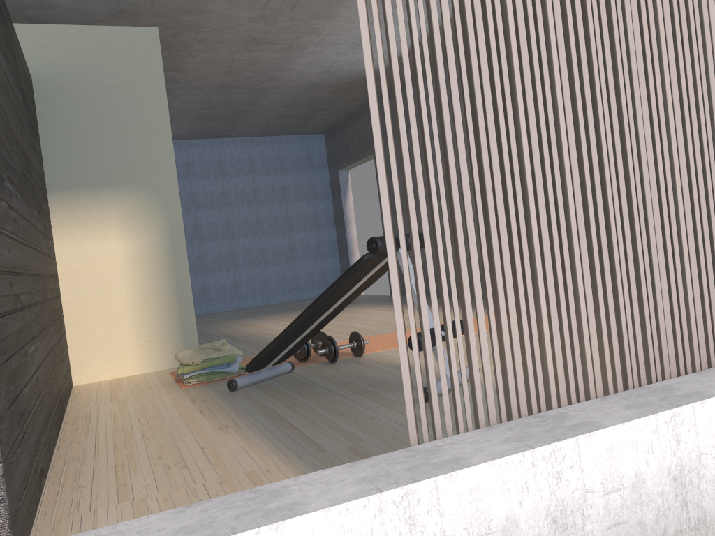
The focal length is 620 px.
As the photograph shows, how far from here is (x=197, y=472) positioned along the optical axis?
7.02ft

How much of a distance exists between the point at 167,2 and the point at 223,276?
18.6 feet

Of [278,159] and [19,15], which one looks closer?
[19,15]

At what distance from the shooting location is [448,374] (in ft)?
9.41

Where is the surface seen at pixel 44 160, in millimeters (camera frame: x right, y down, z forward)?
(-2159, -739, 4268)

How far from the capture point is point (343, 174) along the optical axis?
10280 mm

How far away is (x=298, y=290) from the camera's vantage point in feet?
34.2

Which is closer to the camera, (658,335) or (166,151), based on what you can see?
(658,335)

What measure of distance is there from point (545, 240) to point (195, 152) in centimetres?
902

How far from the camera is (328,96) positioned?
817 cm

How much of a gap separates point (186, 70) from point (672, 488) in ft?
20.3

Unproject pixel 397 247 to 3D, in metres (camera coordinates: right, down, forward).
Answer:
(0.19, -0.10, 2.91)

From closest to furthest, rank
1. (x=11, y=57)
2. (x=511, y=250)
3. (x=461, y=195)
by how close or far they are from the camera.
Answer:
(x=511, y=250)
(x=11, y=57)
(x=461, y=195)

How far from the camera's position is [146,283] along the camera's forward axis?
4.51 metres

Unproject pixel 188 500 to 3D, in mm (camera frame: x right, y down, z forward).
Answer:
(-512, 707, 1881)

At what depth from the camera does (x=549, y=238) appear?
60.8 inches

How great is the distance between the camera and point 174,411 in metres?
3.13

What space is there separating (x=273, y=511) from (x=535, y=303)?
81cm

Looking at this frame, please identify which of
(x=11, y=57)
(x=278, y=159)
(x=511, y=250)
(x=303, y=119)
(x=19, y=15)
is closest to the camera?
(x=511, y=250)

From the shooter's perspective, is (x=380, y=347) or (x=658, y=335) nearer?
(x=658, y=335)

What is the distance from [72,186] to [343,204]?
6.22 metres

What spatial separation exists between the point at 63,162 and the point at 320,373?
2363 mm

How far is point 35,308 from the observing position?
2662 mm
